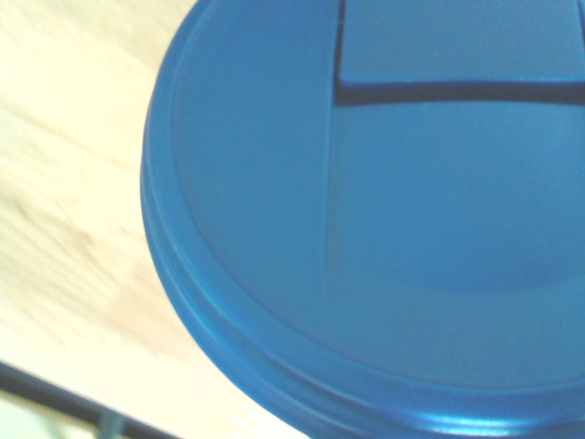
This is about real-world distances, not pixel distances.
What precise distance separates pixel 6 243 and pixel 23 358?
0.245 ft

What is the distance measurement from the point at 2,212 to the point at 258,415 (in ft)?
0.680

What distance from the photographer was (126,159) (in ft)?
1.047

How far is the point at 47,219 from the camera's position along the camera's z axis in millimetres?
328

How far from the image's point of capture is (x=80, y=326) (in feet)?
1.138

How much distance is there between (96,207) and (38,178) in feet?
0.115

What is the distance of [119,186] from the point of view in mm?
323

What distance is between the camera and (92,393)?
0.362 meters

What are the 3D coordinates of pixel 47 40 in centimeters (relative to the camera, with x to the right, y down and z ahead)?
(-13.2, -9.3, 30.0)

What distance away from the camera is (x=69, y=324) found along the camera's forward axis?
34.6cm

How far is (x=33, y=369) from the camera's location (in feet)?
1.158

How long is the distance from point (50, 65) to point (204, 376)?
210mm

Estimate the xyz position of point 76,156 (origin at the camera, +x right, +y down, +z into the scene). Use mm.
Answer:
(-123, -33, 317)

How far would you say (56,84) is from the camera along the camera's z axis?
0.306 meters

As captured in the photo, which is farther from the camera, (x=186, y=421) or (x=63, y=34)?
(x=186, y=421)

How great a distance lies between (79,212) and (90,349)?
9.0 centimetres

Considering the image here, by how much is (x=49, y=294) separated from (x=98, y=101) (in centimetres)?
12.3

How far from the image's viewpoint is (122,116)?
1.024 ft

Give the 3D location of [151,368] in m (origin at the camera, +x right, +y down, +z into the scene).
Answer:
(-0.092, 0.099, 0.360)
